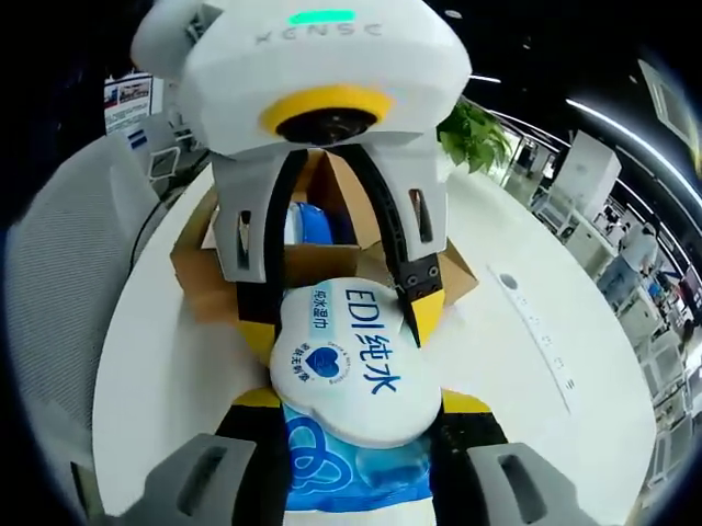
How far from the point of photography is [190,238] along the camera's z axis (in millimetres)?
160

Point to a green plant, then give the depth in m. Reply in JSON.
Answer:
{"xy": [477, 137], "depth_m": 0.467}

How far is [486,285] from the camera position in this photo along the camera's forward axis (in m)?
0.33

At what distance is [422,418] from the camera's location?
0.252ft

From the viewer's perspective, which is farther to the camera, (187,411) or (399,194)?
(187,411)

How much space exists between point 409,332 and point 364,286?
3.9 cm

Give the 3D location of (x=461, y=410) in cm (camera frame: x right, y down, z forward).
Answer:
(4.0, 5.2, 7.8)

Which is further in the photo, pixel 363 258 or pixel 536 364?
pixel 536 364

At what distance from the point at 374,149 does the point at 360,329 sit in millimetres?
81

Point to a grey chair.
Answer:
[77,274]

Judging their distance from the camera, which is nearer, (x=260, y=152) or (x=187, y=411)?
(x=260, y=152)

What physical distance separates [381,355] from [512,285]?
0.36m

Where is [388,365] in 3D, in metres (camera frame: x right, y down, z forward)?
(0.011, 0.035, 0.095)

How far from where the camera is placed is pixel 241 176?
0.255 ft

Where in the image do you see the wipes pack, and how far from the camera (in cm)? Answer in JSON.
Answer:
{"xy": [340, 377], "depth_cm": 8.7}

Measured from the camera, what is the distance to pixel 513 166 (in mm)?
4667

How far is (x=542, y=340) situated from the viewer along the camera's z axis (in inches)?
10.67

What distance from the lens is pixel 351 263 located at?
0.18m

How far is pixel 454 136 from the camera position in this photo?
0.48 m

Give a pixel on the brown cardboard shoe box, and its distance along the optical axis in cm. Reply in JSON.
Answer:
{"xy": [328, 263], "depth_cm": 17.5}

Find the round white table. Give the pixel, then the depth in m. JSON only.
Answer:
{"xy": [527, 362], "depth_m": 0.237}

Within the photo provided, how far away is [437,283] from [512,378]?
8.12 inches
